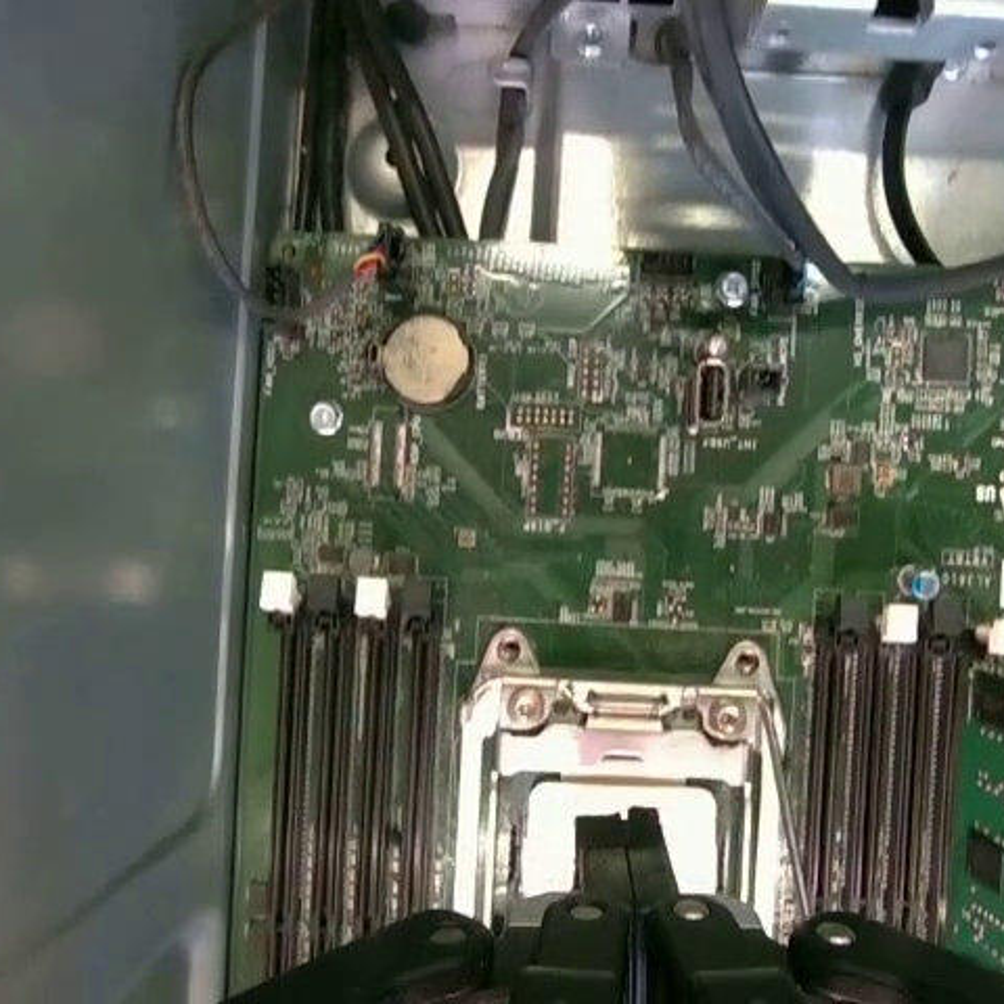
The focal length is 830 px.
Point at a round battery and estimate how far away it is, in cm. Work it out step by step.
Position in the image: (423, 358)
Opposite edges: (405, 319), (448, 403)
Size in the image = √((448 - 405)² + (403 - 319)²) = 94 px
Real size ≈ 2.2 cm
Distance = focal length × real size / size in the image = 830 × 2.2 / 94 = 19.4 cm
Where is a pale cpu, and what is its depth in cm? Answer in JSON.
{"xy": [536, 837], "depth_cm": 18.7}
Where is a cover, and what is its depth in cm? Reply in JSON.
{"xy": [622, 712], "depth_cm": 19.0}
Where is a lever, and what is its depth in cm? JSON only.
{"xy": [785, 808], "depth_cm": 19.3}
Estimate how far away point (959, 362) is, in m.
0.197
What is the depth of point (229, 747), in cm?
19.1
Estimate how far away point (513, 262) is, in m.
0.197
